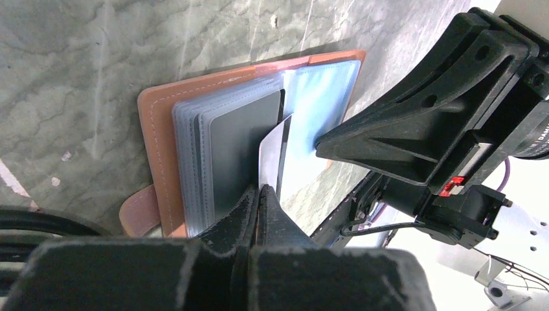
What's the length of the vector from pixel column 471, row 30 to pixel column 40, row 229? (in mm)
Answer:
~216 mm.
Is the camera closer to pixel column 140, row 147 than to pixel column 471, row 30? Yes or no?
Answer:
Yes.
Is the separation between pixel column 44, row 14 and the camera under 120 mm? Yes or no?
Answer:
Yes.
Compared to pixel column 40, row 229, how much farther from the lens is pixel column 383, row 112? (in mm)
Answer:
~90 mm.
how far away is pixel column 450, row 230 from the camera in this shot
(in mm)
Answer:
~357 mm.
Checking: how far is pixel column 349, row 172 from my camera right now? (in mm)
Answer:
~321 mm.
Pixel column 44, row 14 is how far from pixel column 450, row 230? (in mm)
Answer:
~426 mm.
